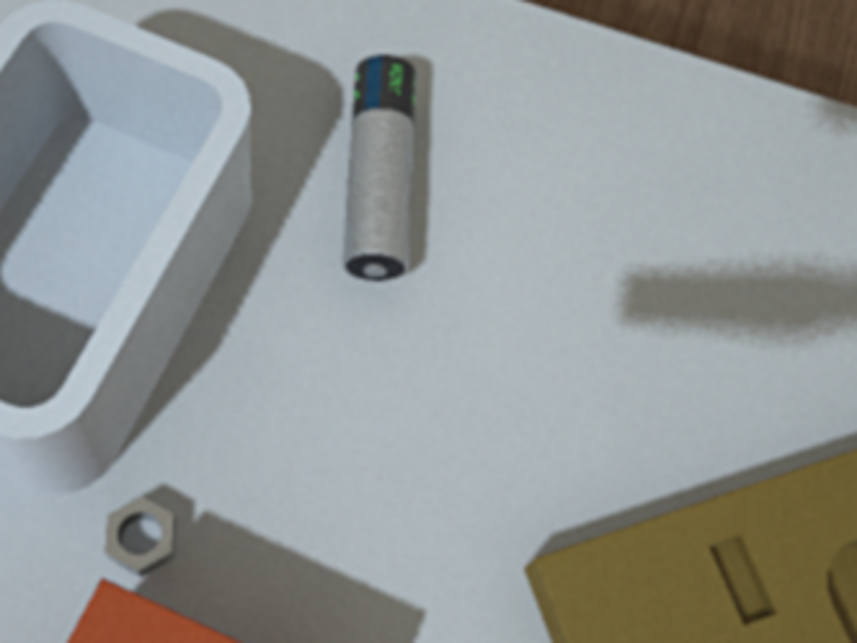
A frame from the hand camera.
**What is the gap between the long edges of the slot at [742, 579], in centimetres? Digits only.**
0.9

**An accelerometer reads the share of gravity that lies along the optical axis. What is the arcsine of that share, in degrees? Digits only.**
66

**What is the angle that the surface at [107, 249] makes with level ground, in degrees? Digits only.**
0

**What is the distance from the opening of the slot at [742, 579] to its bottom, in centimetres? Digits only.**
0.5

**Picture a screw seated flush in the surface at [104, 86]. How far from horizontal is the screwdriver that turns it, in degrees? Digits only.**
0

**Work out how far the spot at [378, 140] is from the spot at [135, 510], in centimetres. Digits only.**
12.0

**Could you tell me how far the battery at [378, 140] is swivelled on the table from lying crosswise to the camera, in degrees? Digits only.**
88

